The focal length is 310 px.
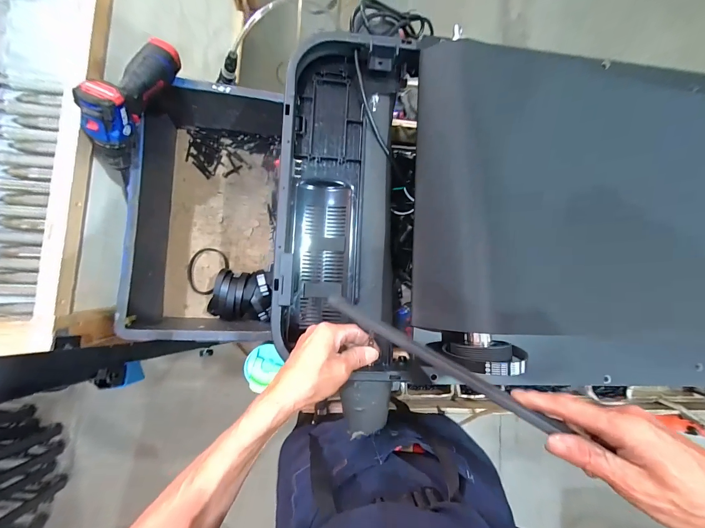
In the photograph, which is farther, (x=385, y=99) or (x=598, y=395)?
(x=598, y=395)

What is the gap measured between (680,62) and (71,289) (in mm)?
1952

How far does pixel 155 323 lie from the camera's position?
0.640 m

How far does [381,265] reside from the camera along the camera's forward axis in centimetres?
48.0

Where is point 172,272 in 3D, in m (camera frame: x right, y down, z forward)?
(-0.400, 0.018, 0.698)

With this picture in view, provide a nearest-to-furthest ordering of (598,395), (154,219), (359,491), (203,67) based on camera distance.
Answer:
(359,491) < (154,219) < (598,395) < (203,67)

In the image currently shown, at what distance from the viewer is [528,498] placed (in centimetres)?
132.6

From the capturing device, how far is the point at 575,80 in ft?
2.507

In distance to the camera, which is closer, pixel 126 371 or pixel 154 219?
pixel 126 371

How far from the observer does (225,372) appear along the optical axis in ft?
3.931

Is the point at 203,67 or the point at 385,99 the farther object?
the point at 203,67

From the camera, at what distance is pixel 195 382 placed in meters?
1.195

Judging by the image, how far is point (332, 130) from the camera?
47.4cm

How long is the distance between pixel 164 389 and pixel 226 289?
83.4 centimetres

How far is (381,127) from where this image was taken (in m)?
0.492

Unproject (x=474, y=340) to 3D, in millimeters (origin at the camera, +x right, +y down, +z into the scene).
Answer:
(150, 93, 383)

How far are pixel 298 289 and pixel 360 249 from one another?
10.9 cm

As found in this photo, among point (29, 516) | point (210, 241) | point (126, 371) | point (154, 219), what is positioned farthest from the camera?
point (29, 516)

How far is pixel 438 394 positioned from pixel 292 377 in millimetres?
514

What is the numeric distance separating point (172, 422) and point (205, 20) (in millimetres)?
1371

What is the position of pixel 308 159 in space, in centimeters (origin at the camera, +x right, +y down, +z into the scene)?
(-6.4, -15.4, 46.1)

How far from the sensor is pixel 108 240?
0.602 m

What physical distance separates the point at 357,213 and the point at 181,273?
463 mm
